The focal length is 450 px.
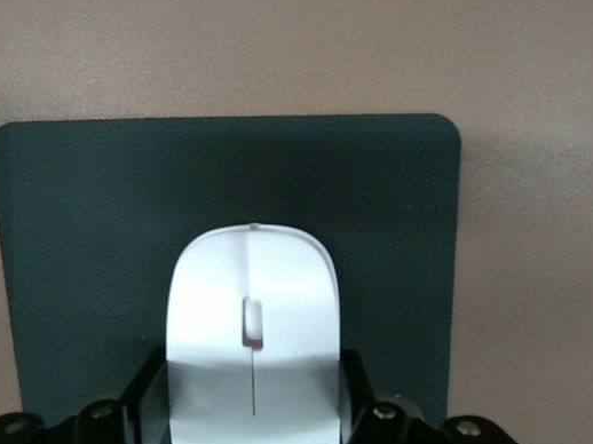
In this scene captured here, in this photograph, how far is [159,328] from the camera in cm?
16.1

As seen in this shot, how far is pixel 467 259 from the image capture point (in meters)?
0.17

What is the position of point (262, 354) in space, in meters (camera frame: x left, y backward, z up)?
(0.011, -0.145, -0.043)

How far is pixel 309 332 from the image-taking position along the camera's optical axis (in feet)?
0.48

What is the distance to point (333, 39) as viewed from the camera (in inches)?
5.83

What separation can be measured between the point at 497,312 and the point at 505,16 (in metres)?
0.11

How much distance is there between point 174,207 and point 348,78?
7.4 centimetres

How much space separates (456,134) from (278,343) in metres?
0.09

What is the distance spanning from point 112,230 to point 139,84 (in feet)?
0.17

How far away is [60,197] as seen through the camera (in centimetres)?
14.9

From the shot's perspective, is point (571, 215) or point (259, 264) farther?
point (571, 215)

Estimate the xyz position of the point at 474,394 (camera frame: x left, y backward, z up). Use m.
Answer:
(-0.070, -0.176, -0.068)

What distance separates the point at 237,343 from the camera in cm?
14.5

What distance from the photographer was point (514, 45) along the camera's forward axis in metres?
0.15

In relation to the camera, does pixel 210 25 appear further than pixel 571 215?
No

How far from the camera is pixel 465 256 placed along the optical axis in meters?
0.17

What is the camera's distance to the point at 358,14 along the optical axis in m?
0.15

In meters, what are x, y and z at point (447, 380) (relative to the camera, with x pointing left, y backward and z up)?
(-0.058, -0.173, -0.061)

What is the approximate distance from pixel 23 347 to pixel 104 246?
0.162ft

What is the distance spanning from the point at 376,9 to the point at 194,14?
0.06 m
